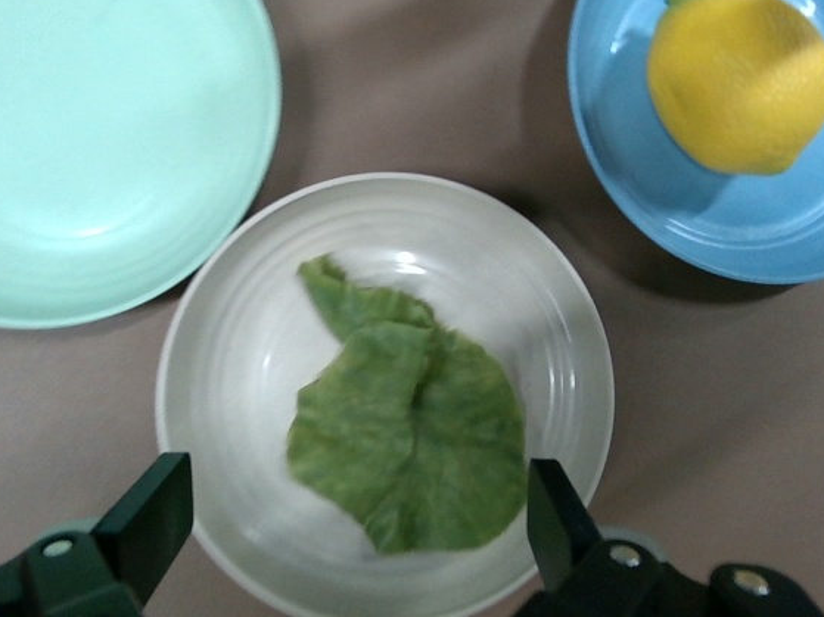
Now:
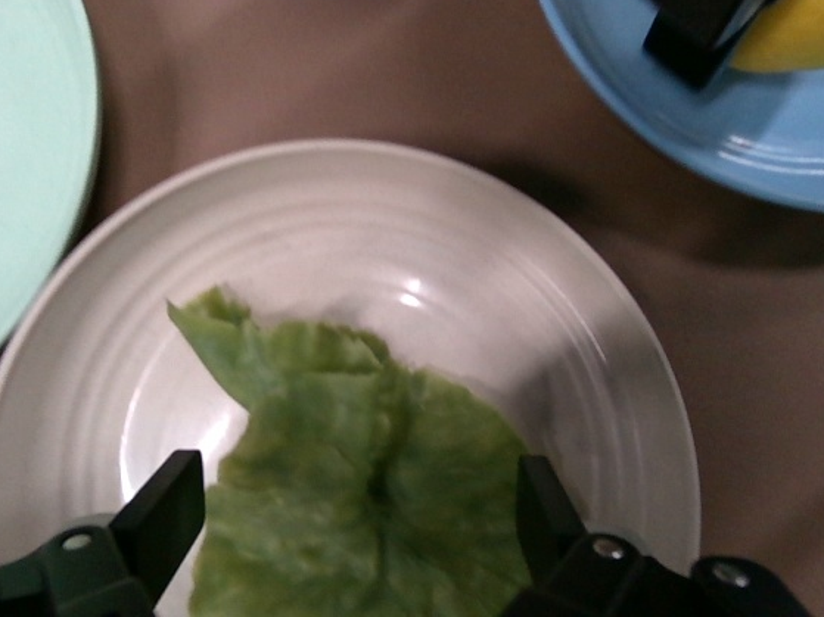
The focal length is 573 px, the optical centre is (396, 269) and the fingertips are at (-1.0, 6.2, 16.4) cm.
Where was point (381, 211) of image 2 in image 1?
[444, 223]
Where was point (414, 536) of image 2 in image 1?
[435, 433]
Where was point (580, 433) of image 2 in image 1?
[544, 384]
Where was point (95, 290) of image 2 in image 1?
[249, 245]
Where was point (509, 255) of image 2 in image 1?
[522, 266]
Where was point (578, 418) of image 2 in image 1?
[545, 375]
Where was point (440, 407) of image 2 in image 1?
[463, 356]
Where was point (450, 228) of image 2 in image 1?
[487, 243]
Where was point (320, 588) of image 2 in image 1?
[374, 456]
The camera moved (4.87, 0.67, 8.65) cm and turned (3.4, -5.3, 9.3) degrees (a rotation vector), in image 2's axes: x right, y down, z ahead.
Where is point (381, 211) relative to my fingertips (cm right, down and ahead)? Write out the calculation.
Match in image 1: (444, 223)
Lens distortion: small
With the camera's turn undone = (444, 223) rotated by (-3.4, 5.3, -9.3) degrees = (492, 245)
Disparity in x = 492 − 381 = 111 px
Pixels from centre = 492 − 396 = 96 px
Depth = (focal length × move right − pixels from centre × move ahead) / disparity = (573 × 4.87 − 96 × 8.65) / 111 = (2790.51 − 830.4) / 111 = 1960.11 / 111 = 17.7 cm
Right of the camera = (x − centre x) × depth / focal length = (381 − 396) × 17.7 / 573 = -0.5 cm
Down from the camera = (y − centre y) × depth / focal length = (211 − 269) × 17.7 / 573 = -1.8 cm
Offset = (right, down, depth) − fingertips = (-0.5, -1.8, 17.7) − (-1.0, 6.2, 16.4) = (0.5, -8.0, 1.3) cm
Between the fingers? no
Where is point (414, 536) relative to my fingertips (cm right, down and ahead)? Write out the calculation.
Match in image 1: (435, 433)
Lens distortion: small
With the camera's turn undone = (435, 433) rotated by (-3.4, 5.3, -9.3) degrees = (520, 460)
Disparity in x = 520 − 414 = 106 px
Pixels from centre = 520 − 396 = 124 px
Depth = (focal length × move right − pixels from centre × move ahead) / disparity = (573 × 4.87 − 124 × 8.65) / 106 = (2790.51 − 1072.6) / 106 = 1717.91 / 106 = 16.2 cm
Right of the camera = (x − centre x) × depth / focal length = (414 − 396) × 16.2 / 573 = 0.5 cm
Down from the camera = (y − centre y) × depth / focal length = (536 − 269) × 16.2 / 573 = 7.5 cm
Offset = (right, down, depth) − fingertips = (0.5, 7.5, 16.2) − (-1.0, 6.2, 16.4) = (1.5, 1.3, -0.2) cm
Between the fingers? maybe
